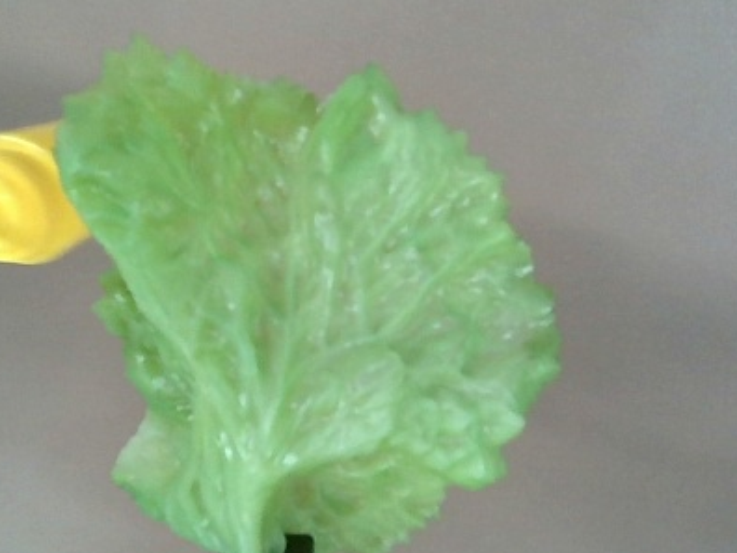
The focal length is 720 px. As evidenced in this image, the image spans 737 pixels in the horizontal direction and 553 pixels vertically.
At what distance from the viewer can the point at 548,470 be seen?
1.326 ft

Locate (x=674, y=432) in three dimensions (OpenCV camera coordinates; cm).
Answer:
(16.2, 8.4, 38.9)

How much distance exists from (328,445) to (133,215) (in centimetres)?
5.3

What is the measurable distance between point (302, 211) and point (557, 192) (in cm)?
25.6

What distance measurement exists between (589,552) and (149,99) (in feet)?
1.26

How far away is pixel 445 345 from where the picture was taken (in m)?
0.14

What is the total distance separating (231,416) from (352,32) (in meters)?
0.27

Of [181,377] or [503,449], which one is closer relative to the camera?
[181,377]

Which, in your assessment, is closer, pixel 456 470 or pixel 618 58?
pixel 456 470

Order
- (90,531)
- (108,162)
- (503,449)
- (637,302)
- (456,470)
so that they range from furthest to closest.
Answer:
(90,531), (503,449), (637,302), (456,470), (108,162)

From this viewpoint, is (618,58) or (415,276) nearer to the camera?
(415,276)

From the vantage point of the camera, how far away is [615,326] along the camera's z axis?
37.6 cm

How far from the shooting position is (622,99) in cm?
34.5

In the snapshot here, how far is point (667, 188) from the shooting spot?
1.161 feet

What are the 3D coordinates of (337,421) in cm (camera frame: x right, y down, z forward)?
(-0.6, 2.6, 12.9)

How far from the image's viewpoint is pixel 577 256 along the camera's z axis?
14.47 inches

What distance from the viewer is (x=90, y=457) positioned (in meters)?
0.44

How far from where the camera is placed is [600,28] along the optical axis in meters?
0.34

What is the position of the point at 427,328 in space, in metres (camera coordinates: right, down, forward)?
(0.011, 0.010, 0.135)

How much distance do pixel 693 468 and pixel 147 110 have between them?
368 mm

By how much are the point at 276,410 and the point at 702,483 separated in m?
0.35

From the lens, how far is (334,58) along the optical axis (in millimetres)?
354

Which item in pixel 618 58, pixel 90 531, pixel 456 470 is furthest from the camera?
pixel 90 531
